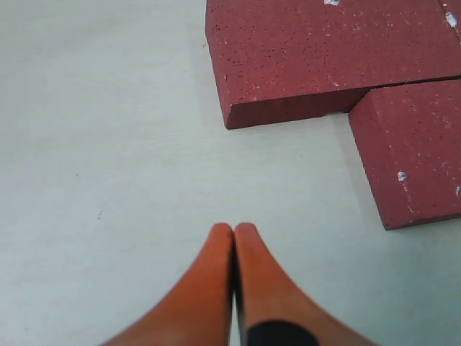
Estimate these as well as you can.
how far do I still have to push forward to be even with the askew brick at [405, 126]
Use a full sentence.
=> Depth-wise, along the approach, the askew brick at [405, 126] lies in front of the fingers by 19 cm.
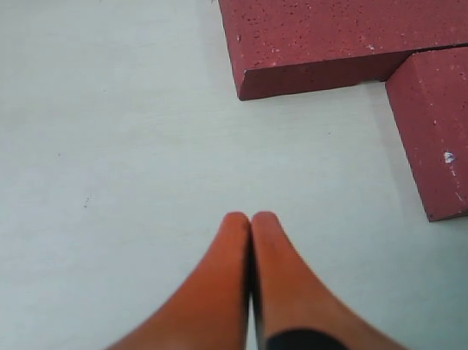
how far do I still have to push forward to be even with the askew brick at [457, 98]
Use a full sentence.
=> Depth-wise, along the approach, the askew brick at [457, 98] lies in front of the fingers by 20 cm.
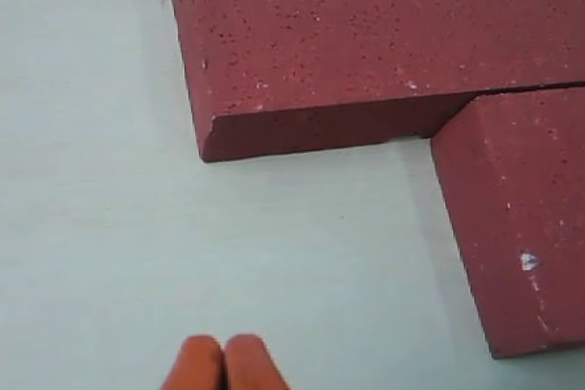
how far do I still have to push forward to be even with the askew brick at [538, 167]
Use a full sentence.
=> Depth-wise, along the approach, the askew brick at [538, 167] lies in front of the fingers by 19 cm.
